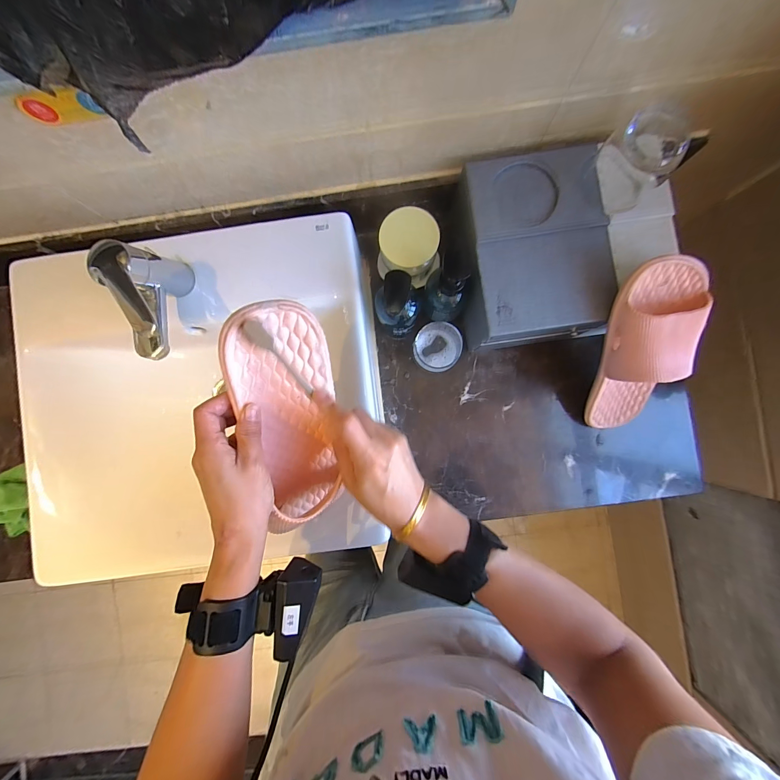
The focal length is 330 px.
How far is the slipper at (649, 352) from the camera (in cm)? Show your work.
Edge pixels: (674, 254), (622, 425)
Real size parallel to the image plane: about 23.2 cm
Size in the image = sqrt((674 - 622)^2 + (425 - 254)^2) = 179 px
Distance from the camera = focal length * real size / size in the image = 330 * 23.2 / 179 = 42.8 cm
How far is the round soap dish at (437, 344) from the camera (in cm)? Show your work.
Edge pixels: (437, 321), (437, 372)
Real size parallel to the image plane: about 8.2 cm
Size in the image = 372 - 321 = 51 px
Distance from the camera = focal length * real size / size in the image = 330 * 8.2 / 51 = 53.1 cm
